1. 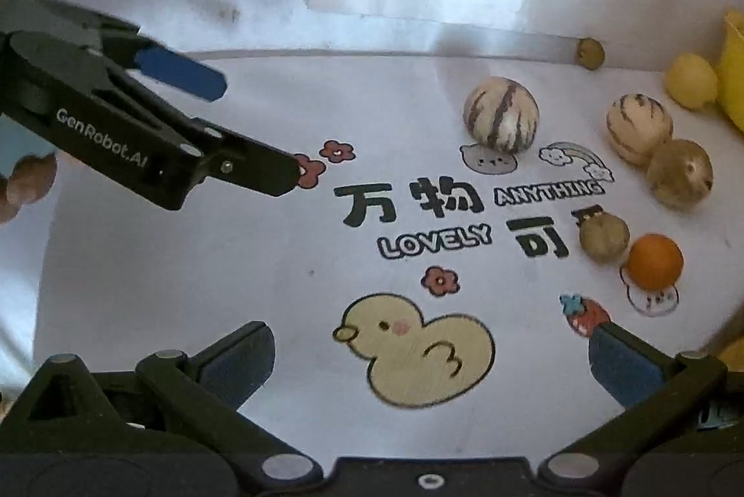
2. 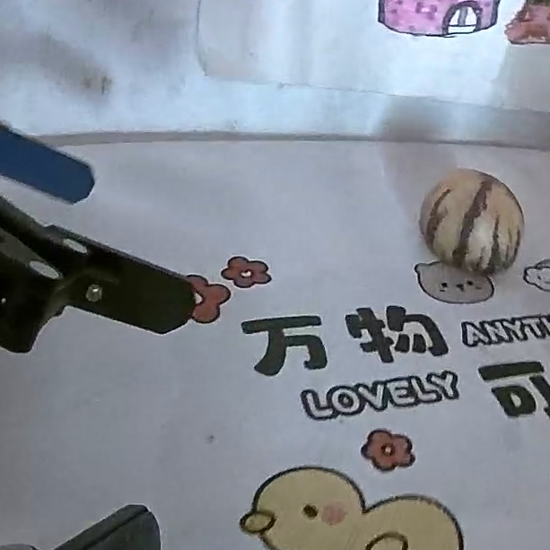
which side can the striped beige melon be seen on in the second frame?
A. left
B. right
B
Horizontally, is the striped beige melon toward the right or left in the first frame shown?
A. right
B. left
A
